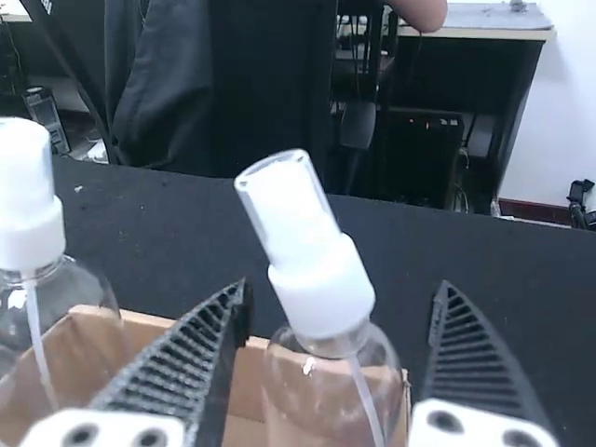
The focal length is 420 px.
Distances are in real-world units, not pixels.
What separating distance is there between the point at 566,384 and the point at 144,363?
212mm

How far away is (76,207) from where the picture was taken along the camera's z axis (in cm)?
34.7

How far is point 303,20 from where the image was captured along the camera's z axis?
0.593 metres

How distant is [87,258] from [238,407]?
0.538ft

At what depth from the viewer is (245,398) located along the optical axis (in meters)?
0.194

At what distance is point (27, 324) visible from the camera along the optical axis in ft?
0.442

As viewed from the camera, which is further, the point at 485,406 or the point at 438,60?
the point at 438,60

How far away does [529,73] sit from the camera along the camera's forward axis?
4.486 feet

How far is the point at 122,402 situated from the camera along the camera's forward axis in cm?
8.3

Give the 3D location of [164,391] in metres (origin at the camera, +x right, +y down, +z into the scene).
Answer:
(-0.026, 0.035, 0.086)

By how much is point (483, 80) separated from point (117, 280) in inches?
57.93

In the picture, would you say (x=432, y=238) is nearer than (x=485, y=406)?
No

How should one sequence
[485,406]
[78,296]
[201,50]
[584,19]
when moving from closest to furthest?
[485,406]
[78,296]
[201,50]
[584,19]

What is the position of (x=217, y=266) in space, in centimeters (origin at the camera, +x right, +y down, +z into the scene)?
(-5.0, 3.1, 28.3)

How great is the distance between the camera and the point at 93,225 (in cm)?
32.4

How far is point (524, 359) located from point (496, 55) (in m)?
1.424

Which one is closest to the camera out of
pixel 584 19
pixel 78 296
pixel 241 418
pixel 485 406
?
pixel 485 406

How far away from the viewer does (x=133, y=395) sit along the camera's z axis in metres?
0.084

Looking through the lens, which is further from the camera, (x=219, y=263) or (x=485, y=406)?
(x=219, y=263)

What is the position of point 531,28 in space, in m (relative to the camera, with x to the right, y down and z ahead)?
(0.721, -0.580, 1.278)

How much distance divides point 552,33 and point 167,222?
143.2 centimetres

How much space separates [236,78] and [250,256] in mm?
383

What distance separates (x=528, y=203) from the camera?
5.121 ft
